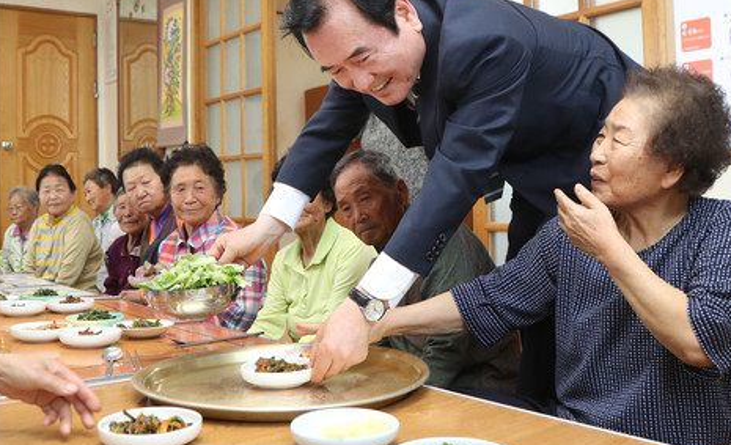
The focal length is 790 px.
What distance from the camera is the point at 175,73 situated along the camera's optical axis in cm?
560

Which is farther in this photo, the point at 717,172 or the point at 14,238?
the point at 14,238

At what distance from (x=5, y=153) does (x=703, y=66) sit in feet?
18.8

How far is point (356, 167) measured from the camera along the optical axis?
2.25 m

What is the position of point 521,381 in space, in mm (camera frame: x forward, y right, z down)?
(1827, 360, 368)

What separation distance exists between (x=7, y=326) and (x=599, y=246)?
161cm

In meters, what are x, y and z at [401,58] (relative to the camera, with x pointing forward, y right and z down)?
(1.49, 0.07, -0.31)

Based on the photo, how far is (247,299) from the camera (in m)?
2.57

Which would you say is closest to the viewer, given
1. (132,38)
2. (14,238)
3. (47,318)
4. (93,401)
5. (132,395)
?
(93,401)

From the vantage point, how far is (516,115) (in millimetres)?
1461

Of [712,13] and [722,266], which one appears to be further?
[712,13]

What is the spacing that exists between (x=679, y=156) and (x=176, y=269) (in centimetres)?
95

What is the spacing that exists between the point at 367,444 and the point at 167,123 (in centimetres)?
513

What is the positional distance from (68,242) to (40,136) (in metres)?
2.77

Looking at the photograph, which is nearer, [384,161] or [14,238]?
[384,161]

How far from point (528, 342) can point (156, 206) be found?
2.24 m

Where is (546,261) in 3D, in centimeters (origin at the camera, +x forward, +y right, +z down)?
(148, 34, 7)

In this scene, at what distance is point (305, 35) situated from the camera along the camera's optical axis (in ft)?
4.69

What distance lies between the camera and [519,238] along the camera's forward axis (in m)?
1.98

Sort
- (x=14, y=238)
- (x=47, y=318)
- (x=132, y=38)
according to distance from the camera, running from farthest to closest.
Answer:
(x=132, y=38) → (x=14, y=238) → (x=47, y=318)

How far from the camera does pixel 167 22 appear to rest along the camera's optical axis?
18.4 feet

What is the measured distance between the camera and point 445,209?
138 centimetres

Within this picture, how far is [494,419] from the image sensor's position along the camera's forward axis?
3.57ft
